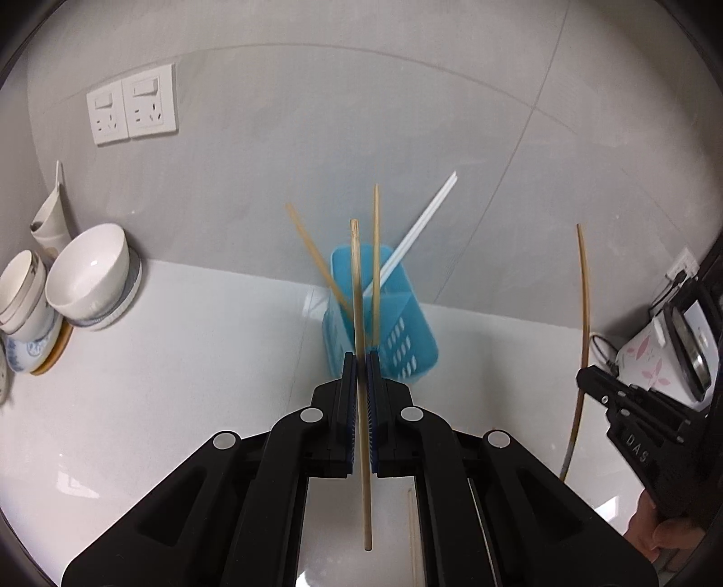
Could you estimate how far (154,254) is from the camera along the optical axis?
1.270ft

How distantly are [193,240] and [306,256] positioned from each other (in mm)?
183

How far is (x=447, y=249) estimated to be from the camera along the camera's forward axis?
0.354 m

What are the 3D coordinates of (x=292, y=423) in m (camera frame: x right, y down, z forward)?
(-0.020, 0.038, 0.075)

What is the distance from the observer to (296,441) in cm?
6.7

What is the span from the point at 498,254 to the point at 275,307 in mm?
328

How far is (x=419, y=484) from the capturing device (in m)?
0.060

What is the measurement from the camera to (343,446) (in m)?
0.070

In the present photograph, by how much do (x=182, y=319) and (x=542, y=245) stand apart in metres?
0.531

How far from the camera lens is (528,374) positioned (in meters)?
0.395

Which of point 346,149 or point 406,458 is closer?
point 406,458

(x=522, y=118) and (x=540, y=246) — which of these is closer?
(x=522, y=118)

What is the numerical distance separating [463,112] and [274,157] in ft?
0.671

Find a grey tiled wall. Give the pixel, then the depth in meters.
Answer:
(316, 136), 0.248 meters

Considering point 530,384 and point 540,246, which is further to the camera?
point 530,384

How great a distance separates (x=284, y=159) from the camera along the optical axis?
0.884 feet

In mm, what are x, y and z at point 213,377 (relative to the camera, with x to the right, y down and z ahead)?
(-187, 103, 309)

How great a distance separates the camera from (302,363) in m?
0.348

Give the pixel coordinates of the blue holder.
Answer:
(384, 316)

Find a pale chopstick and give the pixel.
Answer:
(359, 316)
